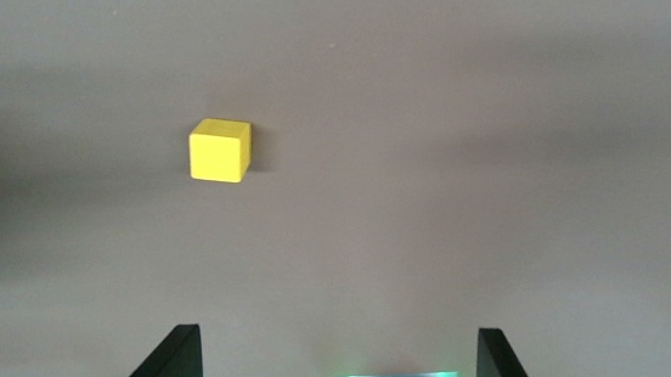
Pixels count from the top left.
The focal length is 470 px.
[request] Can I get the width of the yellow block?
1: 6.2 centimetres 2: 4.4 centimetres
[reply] 1
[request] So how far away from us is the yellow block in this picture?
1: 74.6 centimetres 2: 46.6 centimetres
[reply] 2
